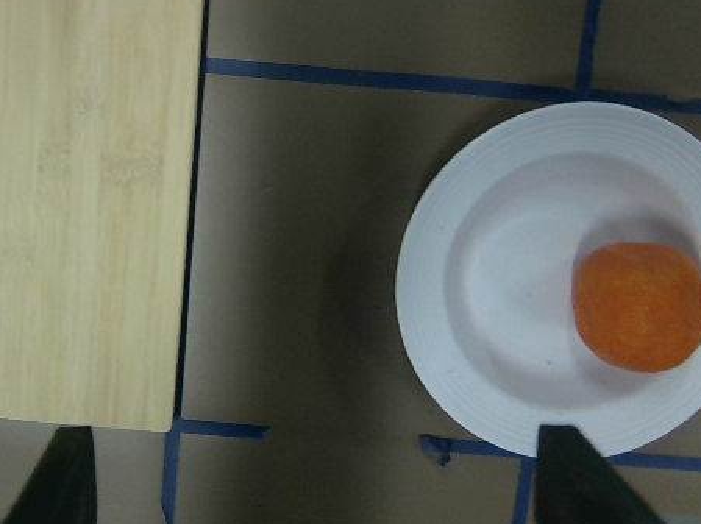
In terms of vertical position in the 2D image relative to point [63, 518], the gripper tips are further up.
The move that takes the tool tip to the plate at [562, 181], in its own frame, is 7 inches to the right, 1 inch up and 12 inches forward.
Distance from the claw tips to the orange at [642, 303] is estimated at 13 inches.
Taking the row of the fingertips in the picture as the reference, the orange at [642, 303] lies above it.
